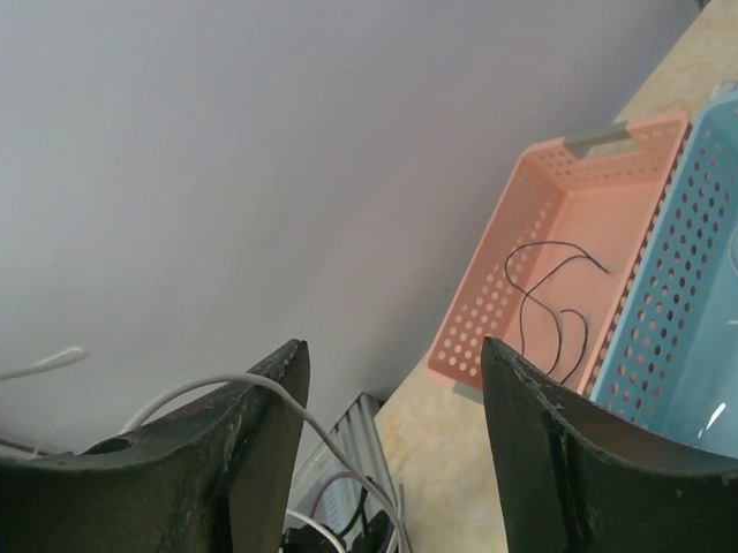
The estimated depth of pixel [160, 384] from the camera is 0.71 m.
From the viewpoint, pixel [44, 430] is farther than pixel [43, 105] by approximately 0.17 m.
Comparing pixel [479, 409] and pixel [293, 441], the more distant object is pixel [479, 409].
Pixel [76, 173] appears at a camera distance of 0.57 m.
